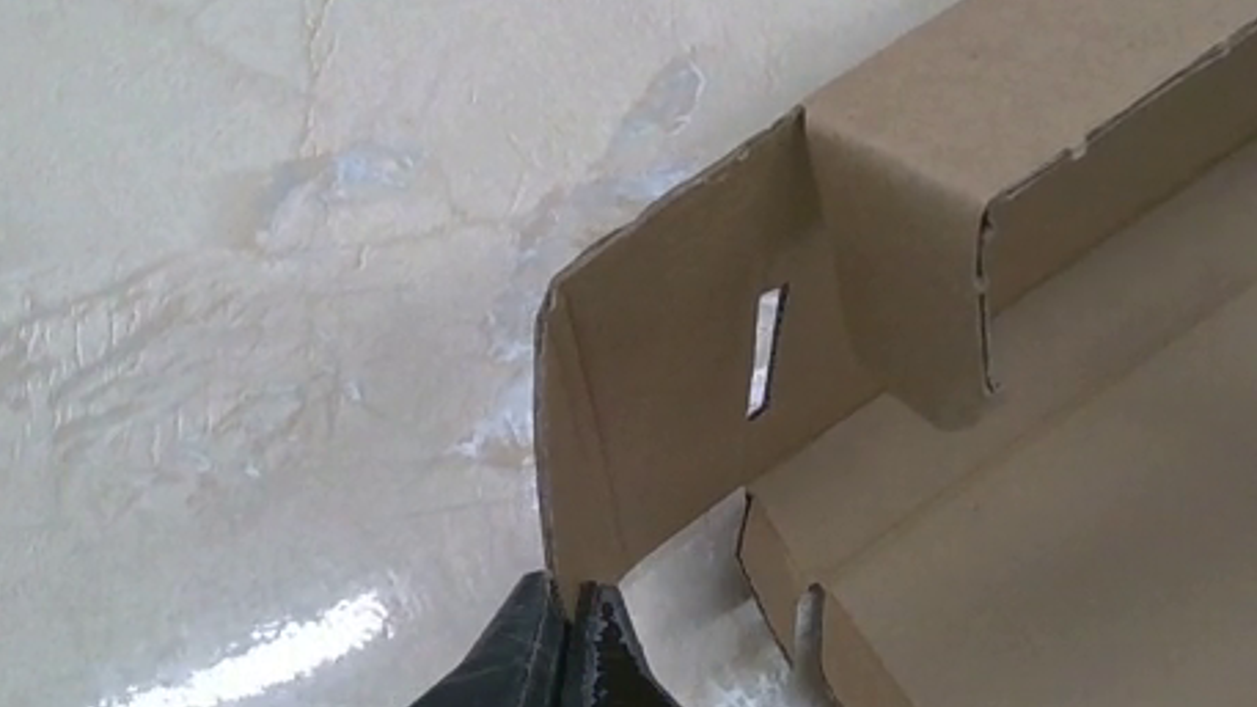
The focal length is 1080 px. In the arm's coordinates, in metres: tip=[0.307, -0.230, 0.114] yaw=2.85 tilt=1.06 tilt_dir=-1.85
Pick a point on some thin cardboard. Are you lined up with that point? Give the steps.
Thin cardboard: at (1167, 587)
Going straight down, the gripper lands at: (601, 633)
Error right in the picture ~ 0.132 m
Error up in the picture ~ 0.010 m
Picture right, in the arm's axes = (cos(yaw), sin(yaw)) = (cos(2.85), sin(2.85)) = (-0.958, 0.287)
Picture up, in the arm's axes = (-sin(yaw), cos(yaw)) = (-0.287, -0.958)
Move = error right * picture right + error up * picture up = 0.132 * (-0.958, 0.287) + 0.010 * (-0.287, -0.958) = (-0.129, 0.028) m
Goal = tip + move = (0.307, -0.230) + (-0.129, 0.028) = (0.178, -0.202) m
Distance to move = sqrt((-0.129)**2 + 0.028**2) = 0.132 m
Lined up (within 0.02 m)? 0.132 >= 0.02, so no
